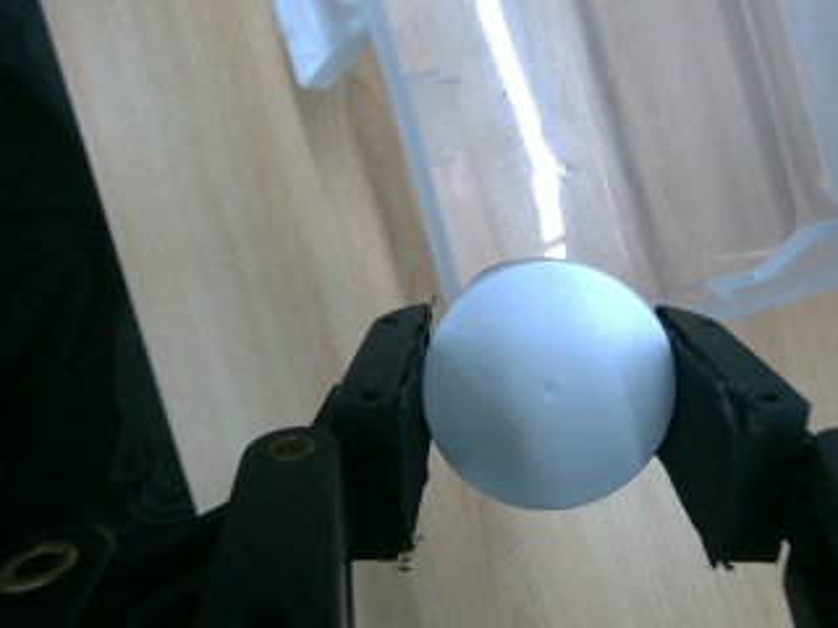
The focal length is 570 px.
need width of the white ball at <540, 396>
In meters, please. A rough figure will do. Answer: 0.04
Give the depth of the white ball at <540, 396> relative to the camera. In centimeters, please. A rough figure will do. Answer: 9
